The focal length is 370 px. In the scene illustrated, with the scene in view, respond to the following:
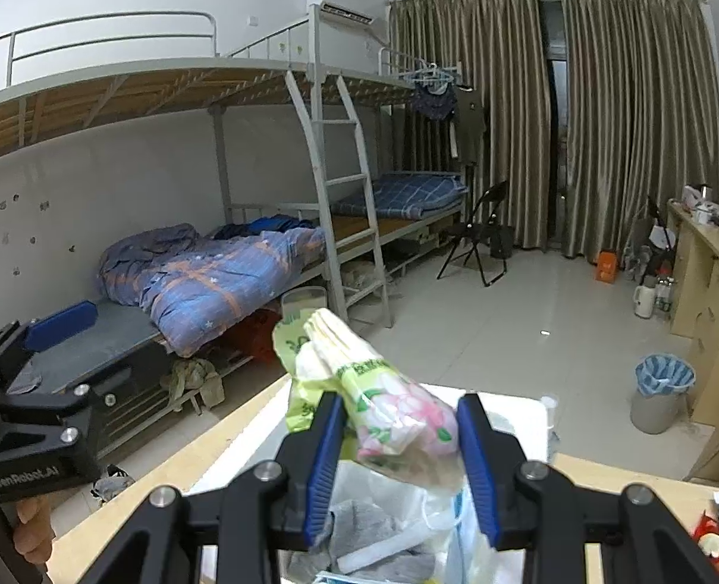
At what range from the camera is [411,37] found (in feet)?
10.161

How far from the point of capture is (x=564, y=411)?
1.293 meters

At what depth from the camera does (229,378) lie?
1.709 meters

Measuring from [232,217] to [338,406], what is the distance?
253.4 cm

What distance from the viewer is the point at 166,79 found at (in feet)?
3.885

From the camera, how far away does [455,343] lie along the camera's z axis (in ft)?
6.145

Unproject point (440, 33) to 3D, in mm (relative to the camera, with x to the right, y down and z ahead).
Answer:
(715, -2584, 2891)

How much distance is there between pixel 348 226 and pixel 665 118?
9.123 feet

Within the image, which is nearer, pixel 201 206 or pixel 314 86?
pixel 314 86

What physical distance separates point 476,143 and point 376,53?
4.810 ft

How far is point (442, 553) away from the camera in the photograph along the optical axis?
0.700 ft

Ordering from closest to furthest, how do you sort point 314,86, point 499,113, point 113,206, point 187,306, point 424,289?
point 187,306 < point 314,86 < point 113,206 < point 424,289 < point 499,113

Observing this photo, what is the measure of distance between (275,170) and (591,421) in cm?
259.7

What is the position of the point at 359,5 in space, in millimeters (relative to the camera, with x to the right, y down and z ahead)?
(-96, -2888, 2839)

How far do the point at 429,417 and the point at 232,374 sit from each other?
5.882 feet

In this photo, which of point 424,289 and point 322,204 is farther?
point 424,289

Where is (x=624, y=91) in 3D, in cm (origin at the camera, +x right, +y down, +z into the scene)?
(213.1, -172.7, 210.1)

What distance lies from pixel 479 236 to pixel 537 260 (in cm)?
70.7

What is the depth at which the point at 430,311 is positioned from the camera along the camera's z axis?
7.339ft

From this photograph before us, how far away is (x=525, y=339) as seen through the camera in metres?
1.830

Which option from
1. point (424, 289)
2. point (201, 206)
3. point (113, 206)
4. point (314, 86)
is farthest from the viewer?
point (424, 289)

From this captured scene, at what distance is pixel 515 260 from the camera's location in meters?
2.982

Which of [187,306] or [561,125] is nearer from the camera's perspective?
[187,306]
